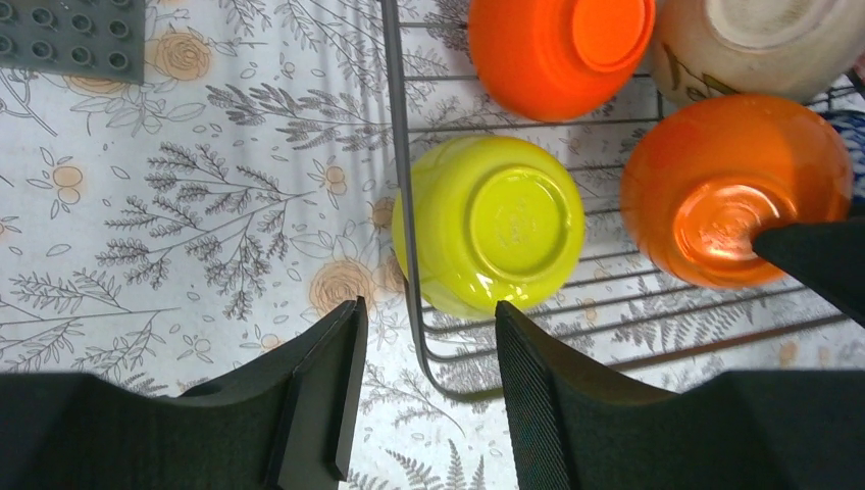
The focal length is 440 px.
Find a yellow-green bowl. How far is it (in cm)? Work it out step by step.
Location: (500, 218)
Opposite edges: (416, 231), (584, 220)
Size in the image = sqrt((584 - 416)**2 + (231 - 220)**2) = 168 px
Actual size ~ 9.1 cm
Distance = focal length * actual size / size in the image = 440 * 9.1 / 168 = 23.8 cm
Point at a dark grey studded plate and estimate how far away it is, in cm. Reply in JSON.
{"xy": [64, 36], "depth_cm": 21.9}
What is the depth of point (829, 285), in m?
0.196
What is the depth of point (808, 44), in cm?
21.7
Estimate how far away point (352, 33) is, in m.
0.267
